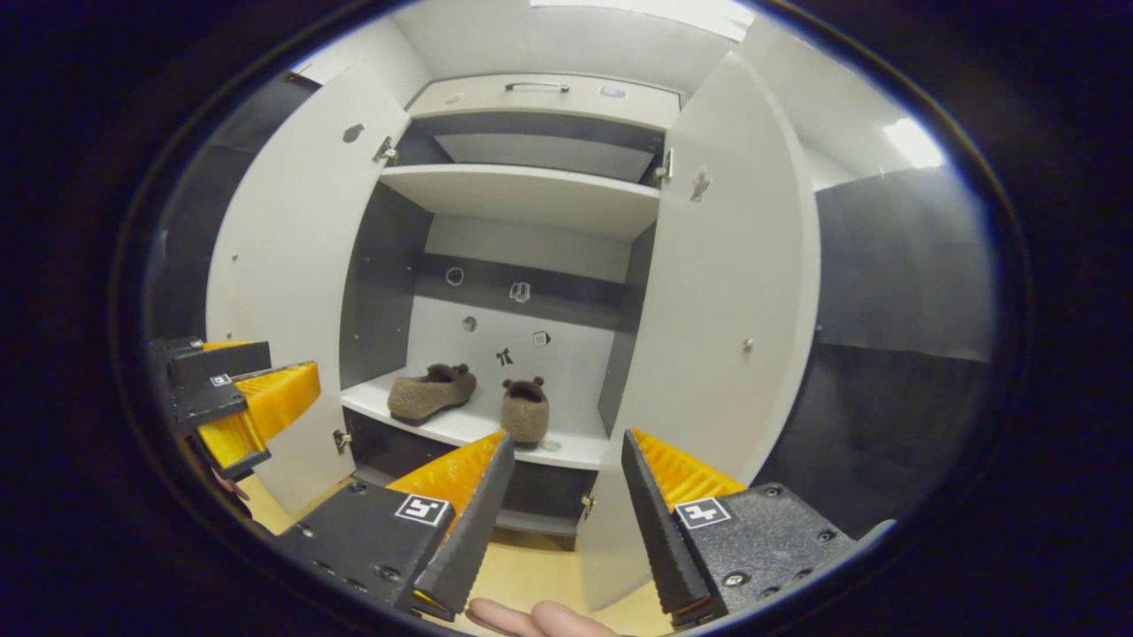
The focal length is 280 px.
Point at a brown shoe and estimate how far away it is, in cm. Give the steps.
Position in the image: (525, 434)
Edges: (502, 410), (548, 410)
Apparent size = 548 - 502 = 46 px
Actual size ≈ 7.0 cm
Distance = focal length · actual size / apparent size = 280 · 7.0 / 46 = 42.6 cm
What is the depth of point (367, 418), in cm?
45.2
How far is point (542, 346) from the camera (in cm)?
65.3
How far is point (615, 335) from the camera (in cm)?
62.5
